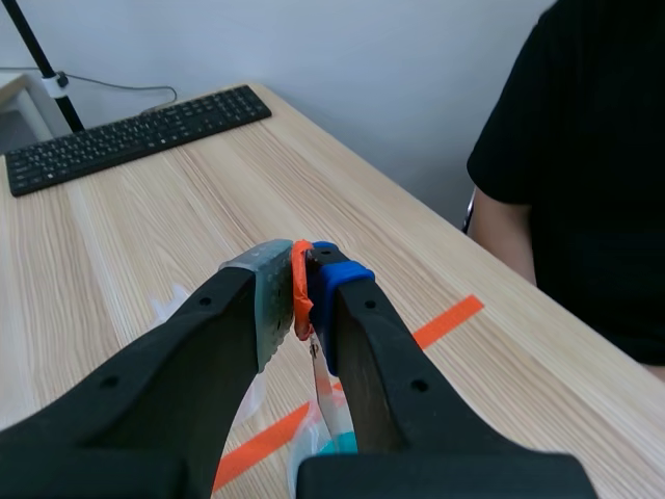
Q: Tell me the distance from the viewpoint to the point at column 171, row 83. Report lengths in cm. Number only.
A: 86.2
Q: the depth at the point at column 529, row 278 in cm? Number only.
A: 59.8
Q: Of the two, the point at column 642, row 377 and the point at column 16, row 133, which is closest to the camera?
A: point at column 642, row 377
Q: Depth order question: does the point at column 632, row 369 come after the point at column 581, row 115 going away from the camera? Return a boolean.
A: false
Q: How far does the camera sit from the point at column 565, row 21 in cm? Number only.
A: 43.8
